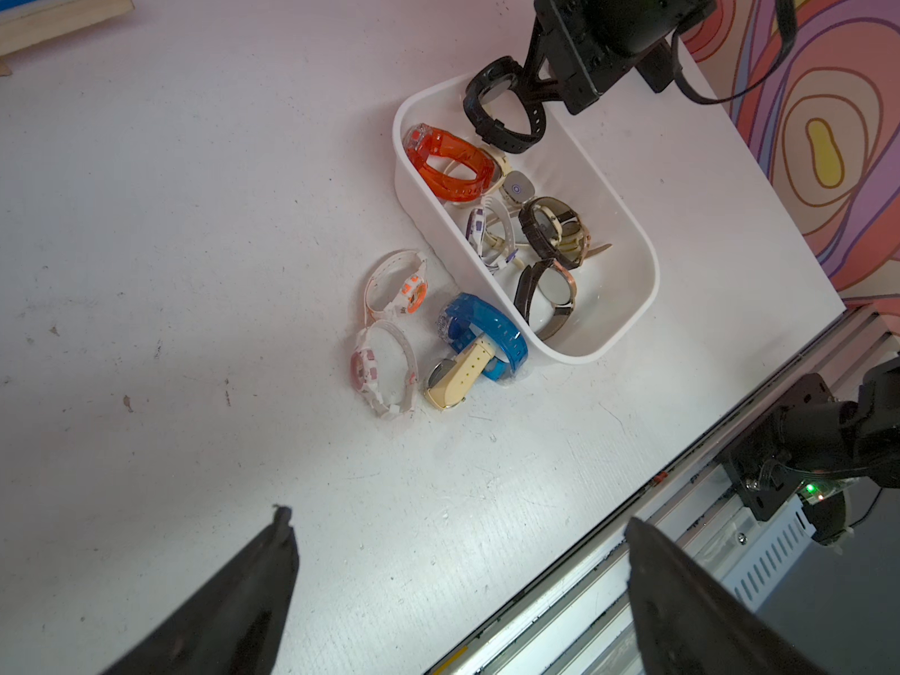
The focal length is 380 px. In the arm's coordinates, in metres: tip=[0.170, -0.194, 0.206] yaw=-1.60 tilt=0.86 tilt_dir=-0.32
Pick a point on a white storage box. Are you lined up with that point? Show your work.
White storage box: at (618, 275)
Where the gripper would land, going straight down: (369, 502)
Gap right in the picture ≈ 0.231 m
Gap up in the picture ≈ 0.198 m
Picture right, in the arm's axes = (cos(yaw), sin(yaw)) = (cos(-1.60), sin(-1.60)) = (-0.029, -1.000)
Picture up, in the arm's axes = (-sin(yaw), cos(yaw)) = (1.000, -0.029)
Move = gap right × picture right + gap up × picture up = 0.231 × (-0.029, -1.000) + 0.198 × (1.000, -0.029) = (0.191, -0.237) m
Goal = tip + move = (0.170, -0.194) + (0.191, -0.237) = (0.361, -0.431) m
Length of the move = √(0.191² + (-0.237)²) = 0.304 m
Lined up (within 0.02 m)? 0.304 ≥ 0.02, so no
